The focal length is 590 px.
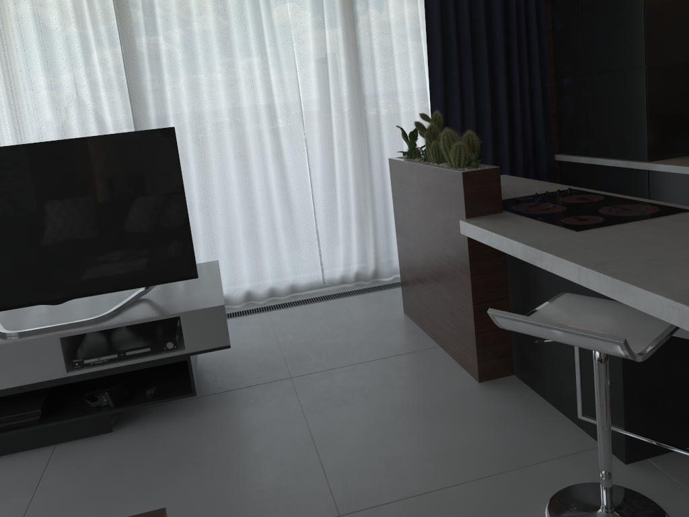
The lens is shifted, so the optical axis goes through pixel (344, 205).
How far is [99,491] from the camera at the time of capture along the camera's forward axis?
2.20 m

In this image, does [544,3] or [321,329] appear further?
[544,3]

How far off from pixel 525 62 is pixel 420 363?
2497 mm

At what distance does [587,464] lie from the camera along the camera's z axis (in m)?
2.04

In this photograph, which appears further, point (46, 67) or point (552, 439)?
point (46, 67)

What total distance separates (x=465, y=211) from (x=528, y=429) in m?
0.90

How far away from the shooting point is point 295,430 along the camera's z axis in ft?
8.09

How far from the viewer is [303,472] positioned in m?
2.18

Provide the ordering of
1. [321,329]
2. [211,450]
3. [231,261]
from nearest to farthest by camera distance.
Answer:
[211,450] < [321,329] < [231,261]

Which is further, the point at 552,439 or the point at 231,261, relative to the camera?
the point at 231,261

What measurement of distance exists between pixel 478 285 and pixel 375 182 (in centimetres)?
179

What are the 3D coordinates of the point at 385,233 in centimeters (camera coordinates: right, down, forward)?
(30, 21, 434)

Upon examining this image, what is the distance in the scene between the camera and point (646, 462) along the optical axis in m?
2.01

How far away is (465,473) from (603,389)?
64 centimetres

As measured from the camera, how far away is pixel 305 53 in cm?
404

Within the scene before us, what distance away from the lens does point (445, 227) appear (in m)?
2.81

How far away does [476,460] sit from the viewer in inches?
83.9

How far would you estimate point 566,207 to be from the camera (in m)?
2.55

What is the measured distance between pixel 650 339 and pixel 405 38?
10.2 feet

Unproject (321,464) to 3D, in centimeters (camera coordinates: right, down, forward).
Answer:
(-8, 96, 221)

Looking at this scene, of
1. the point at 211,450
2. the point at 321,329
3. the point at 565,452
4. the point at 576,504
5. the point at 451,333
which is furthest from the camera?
the point at 321,329

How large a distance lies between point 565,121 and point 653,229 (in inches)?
96.3

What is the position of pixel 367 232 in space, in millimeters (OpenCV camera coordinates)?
(163, 196, 4293)
